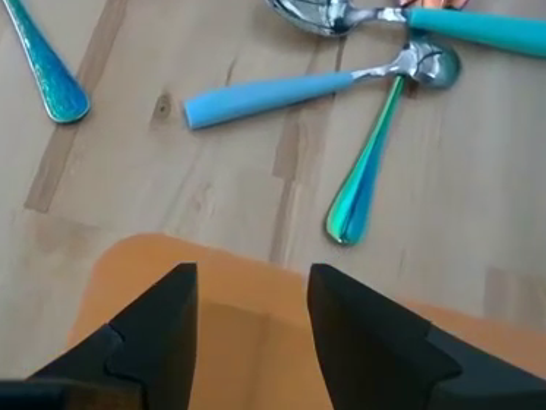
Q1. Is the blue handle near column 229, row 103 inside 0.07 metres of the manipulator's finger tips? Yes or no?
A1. No.

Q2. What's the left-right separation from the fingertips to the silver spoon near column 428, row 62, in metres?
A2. 0.105 to the right

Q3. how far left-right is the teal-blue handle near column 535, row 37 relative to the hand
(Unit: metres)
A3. 0.165 to the right

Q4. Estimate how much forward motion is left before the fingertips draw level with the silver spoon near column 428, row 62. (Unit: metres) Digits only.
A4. 0.167

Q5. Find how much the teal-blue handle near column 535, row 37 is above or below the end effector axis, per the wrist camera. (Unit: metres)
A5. 0.052 up

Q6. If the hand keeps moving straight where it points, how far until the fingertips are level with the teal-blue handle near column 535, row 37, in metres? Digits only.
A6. 0.175

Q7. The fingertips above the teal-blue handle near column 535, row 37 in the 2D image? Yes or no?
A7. No.

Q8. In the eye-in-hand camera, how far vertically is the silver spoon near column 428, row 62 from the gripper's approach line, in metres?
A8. 0.039 up

